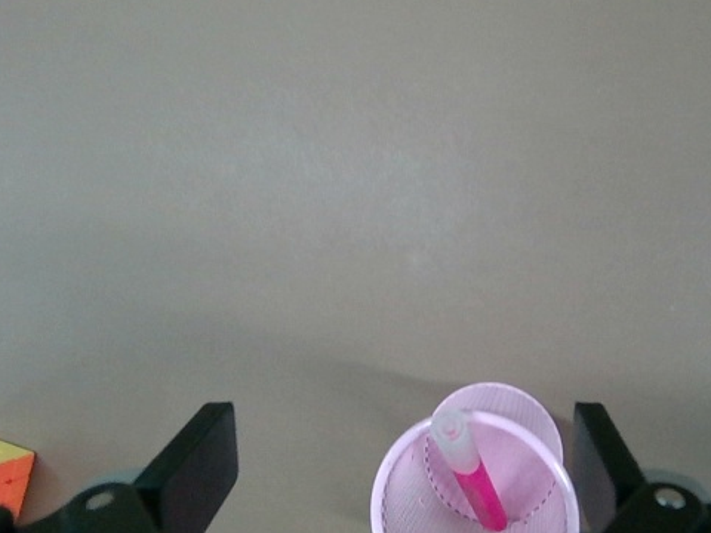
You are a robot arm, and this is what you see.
Query: What lateral and vertical jog brings the TCP onto the line toward the pink cup at (393, 521)?
a. 0.01m to the left / 0.09m down b. 0.01m to the left / 0.09m up
Result: a
Query: How far must the arm move sideways so the gripper is aligned with the pink marker at (476, 484)?
a. 0.03m to the left b. 0.03m to the right
Result: b
Query: wrist cam: the pink marker at (476, 484) above or below the jaws' center line, how far
a. 0.07m down b. 0.07m up
Result: a
Query: Along the approach direction, how far must the gripper still advance to reach the pink marker at (476, 484)?
a. 0.05m b. 0.03m c. 0.10m
Result: c
